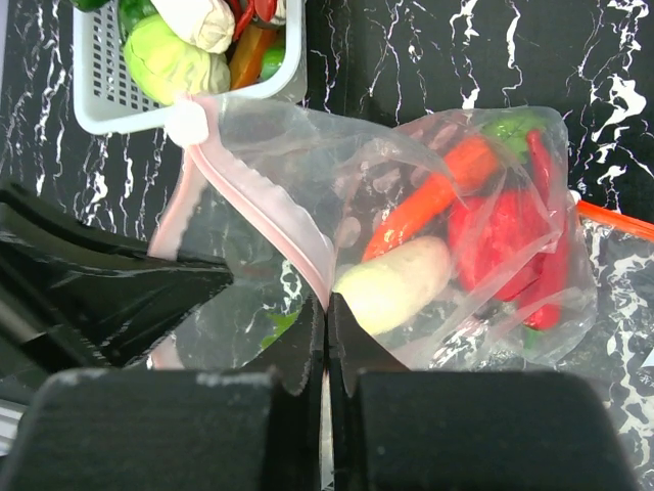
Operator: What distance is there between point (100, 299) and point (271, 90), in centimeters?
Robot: 22.4
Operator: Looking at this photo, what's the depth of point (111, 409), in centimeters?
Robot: 3.2
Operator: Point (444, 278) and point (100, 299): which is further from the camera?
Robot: point (444, 278)
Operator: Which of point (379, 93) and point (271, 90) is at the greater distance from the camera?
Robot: point (379, 93)
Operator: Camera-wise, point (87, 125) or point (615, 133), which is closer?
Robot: point (615, 133)
